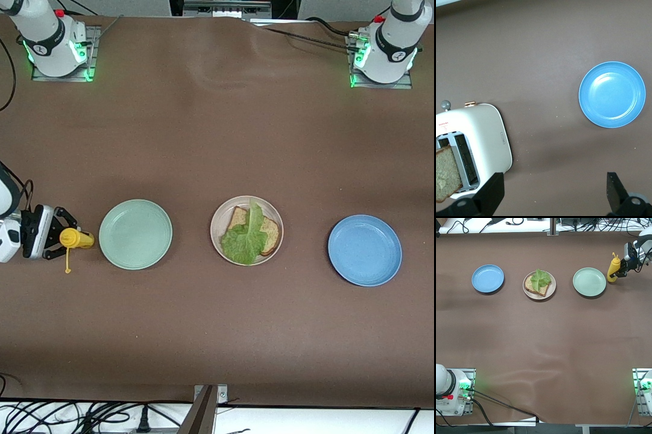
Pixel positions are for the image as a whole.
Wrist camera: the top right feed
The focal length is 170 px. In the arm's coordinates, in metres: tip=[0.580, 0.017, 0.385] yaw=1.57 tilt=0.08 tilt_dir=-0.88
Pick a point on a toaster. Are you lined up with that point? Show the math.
Toaster: pixel (489, 139)
Where the gripper would land: (571, 112)
Error right in the image ≈ -0.208 m
Error up in the image ≈ -0.050 m
Image right, in the arm's axes = (cos(yaw), sin(yaw)) = (cos(1.57), sin(1.57)) = (0.001, 1.000)
Image up, in the arm's axes = (-sin(yaw), cos(yaw)) = (-1.000, 0.001)
Move = error right × image right + error up × image up = -0.208 × (0.001, 1.000) + (-0.050) × (-1.000, 0.001) = (0.050, -0.208) m
Goal = tip + move = (0.580, 0.017) + (0.050, -0.208) = (0.630, -0.191) m
Length of the move = √(0.050² + (-0.208)²) = 0.214 m
Lined up (within 0.02 m)? 0.214 ≥ 0.02, so no
